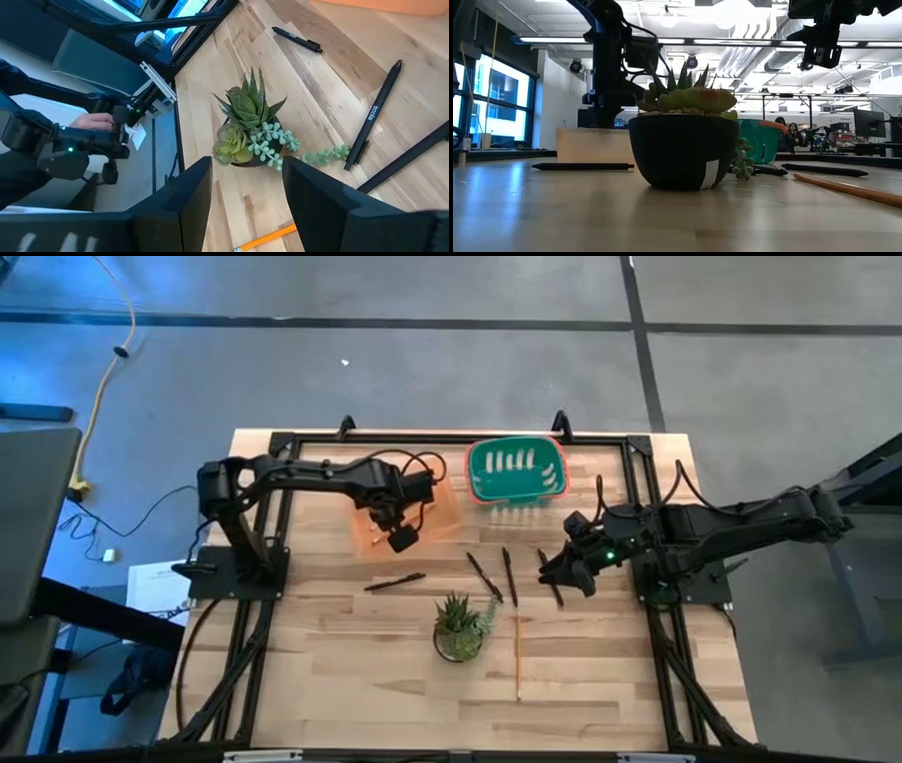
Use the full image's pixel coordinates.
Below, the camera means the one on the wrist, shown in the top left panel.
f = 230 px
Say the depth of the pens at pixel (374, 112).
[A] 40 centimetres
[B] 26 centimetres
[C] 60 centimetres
[B] 26 centimetres
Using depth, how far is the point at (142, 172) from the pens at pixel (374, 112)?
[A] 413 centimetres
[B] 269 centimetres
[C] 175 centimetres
[B] 269 centimetres
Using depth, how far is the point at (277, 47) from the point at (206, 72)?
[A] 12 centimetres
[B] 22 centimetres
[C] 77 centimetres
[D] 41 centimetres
[B] 22 centimetres
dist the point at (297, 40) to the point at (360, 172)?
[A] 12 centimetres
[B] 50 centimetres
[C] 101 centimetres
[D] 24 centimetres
[D] 24 centimetres
